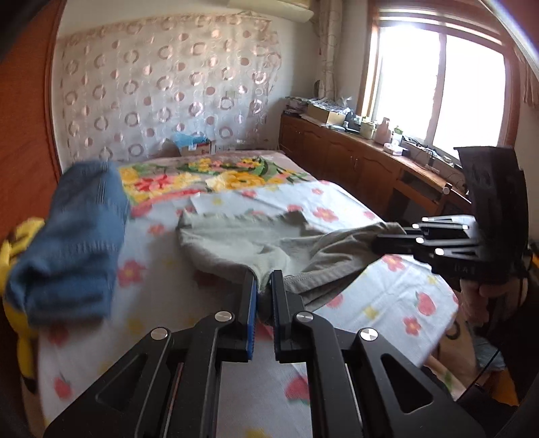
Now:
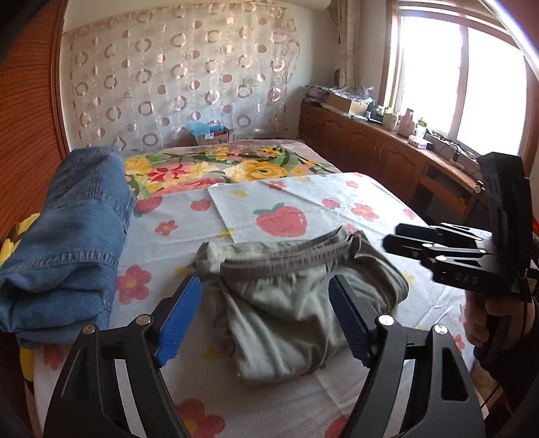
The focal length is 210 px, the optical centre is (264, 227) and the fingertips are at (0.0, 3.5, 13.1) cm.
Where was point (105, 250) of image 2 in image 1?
[112, 243]
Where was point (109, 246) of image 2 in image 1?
[114, 240]
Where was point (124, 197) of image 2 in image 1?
[123, 203]
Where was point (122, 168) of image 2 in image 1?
[120, 180]
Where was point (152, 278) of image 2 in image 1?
[146, 268]
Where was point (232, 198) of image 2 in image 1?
[211, 205]
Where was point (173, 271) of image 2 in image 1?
[163, 263]
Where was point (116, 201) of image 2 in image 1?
[117, 207]
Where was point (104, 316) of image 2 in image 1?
[108, 295]
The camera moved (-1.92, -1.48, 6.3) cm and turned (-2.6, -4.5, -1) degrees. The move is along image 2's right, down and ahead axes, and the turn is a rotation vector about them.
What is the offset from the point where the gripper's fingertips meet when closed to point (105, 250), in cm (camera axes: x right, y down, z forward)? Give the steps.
In image 1: (112, 243)
Lens distortion: too large to triangulate
Depth by eye ≈ 14.9 cm
Right of the camera ≈ -14.3 cm
Down from the camera ≈ 2.0 cm
From the fingertips = (right, down, depth) - fingertips = (-14.3, 2.0, 14.9) - (0.0, 3.5, 13.1) = (-14.3, -1.5, 1.8) cm
Between the fingers? no
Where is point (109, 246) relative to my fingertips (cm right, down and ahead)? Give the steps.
In image 1: (114, 240)
Lens distortion: too large to triangulate
Depth by eye ≈ 15.5 cm
Right of the camera ≈ -14.4 cm
Down from the camera ≈ 1.7 cm
From the fingertips = (right, down, depth) - fingertips = (-14.4, 1.7, 15.5) - (0.0, 3.5, 13.1) = (-14.4, -1.8, 2.4) cm
Between the fingers? no
